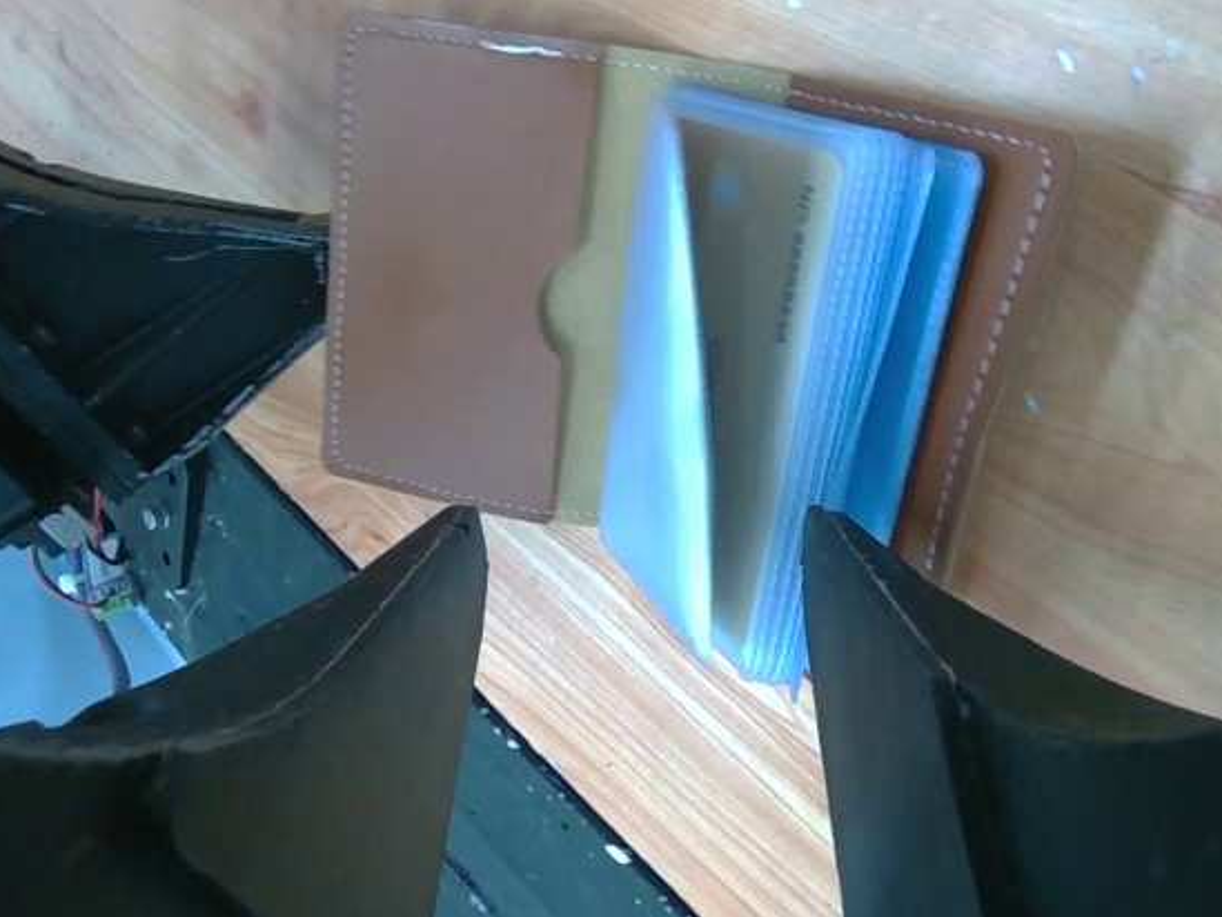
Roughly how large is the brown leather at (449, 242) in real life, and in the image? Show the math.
Actual size ≈ 10.1 cm
Edges: (422, 493), (474, 28)
Size in pixels = sqrt((474 - 422)^2 + (493 - 28)^2) = 468 px
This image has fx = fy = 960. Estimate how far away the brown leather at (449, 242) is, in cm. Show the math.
Depth = focal length * actual size / size in pixels = 960 * 10.1 / 468 = 20.7 cm
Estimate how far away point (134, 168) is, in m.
0.339
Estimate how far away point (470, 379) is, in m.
0.207
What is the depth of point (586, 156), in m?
0.185
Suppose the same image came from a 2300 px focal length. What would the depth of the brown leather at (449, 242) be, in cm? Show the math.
Depth = focal length * actual size / size in pixels = 2300 * 10.1 / 468 = 49.6 cm
